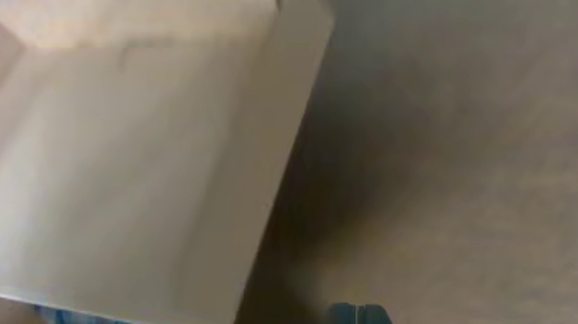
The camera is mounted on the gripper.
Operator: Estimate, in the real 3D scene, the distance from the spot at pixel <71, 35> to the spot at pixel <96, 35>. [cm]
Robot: 1.8 cm
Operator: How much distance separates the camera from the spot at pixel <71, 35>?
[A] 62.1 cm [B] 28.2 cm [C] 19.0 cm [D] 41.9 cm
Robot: B
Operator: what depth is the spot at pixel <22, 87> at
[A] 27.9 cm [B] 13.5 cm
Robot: A
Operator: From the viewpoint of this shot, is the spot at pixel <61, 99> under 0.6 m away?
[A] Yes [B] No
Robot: A
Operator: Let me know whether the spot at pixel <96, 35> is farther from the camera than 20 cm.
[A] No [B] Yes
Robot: B
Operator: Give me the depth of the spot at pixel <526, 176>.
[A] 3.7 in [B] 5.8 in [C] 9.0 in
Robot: C
